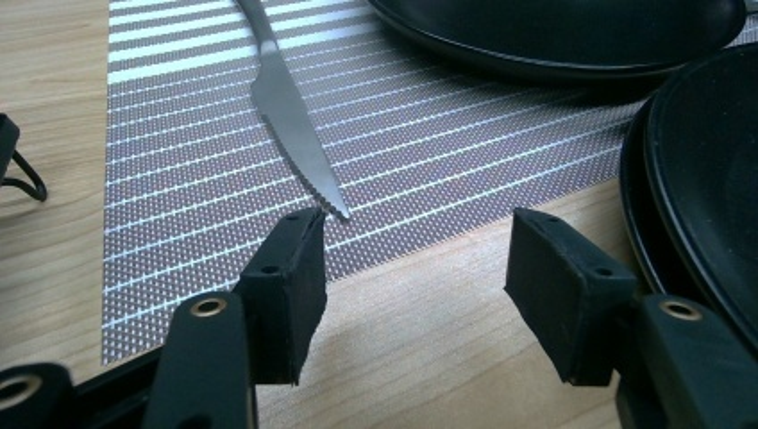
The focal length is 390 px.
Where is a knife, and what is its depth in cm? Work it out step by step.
Pixel: (292, 115)
Endpoints: (265, 122), (304, 105)
Apparent size = √((304 − 265)² + (122 − 105)²) = 43 px
Physical size ≈ 2.0 cm
Depth = focal length × physical size / apparent size = 390 × 2.0 / 43 = 18.1 cm
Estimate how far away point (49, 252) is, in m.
0.133
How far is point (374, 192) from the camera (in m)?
0.153
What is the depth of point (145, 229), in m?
0.140
